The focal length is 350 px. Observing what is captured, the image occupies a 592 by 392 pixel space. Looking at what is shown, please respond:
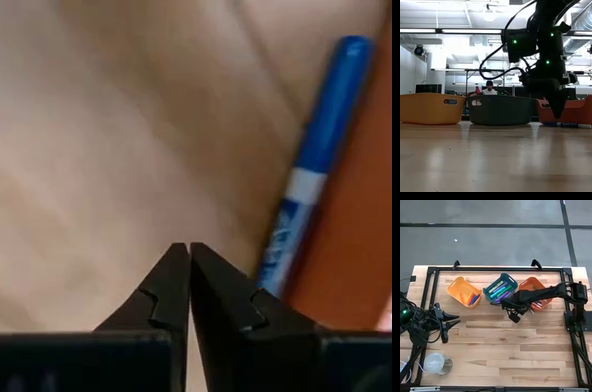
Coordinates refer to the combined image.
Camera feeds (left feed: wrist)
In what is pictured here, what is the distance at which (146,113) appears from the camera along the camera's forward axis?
11.7 cm

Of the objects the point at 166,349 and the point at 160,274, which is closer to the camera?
the point at 166,349

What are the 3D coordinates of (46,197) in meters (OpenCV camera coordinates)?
(-0.051, 0.001, 0.114)

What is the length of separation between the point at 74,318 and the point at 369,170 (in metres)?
0.12

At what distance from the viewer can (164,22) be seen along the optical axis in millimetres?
110

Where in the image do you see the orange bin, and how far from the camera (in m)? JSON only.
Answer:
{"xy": [379, 163], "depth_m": 0.122}

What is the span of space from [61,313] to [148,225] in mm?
48

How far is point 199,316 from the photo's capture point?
3.49 inches

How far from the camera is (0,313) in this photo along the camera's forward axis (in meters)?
0.12

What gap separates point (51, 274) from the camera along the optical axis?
4.88 inches

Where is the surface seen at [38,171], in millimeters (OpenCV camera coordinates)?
(-52, -8, 111)

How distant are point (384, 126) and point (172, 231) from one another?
0.263ft

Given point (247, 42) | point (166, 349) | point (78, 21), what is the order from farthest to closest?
point (247, 42), point (78, 21), point (166, 349)

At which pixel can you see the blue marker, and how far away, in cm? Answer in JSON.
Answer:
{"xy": [315, 153], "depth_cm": 13.7}

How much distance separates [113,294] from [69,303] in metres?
0.02

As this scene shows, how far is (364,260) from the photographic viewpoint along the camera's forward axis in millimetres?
120

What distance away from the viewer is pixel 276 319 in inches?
2.49

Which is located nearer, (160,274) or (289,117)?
(160,274)

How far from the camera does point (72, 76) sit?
0.346ft
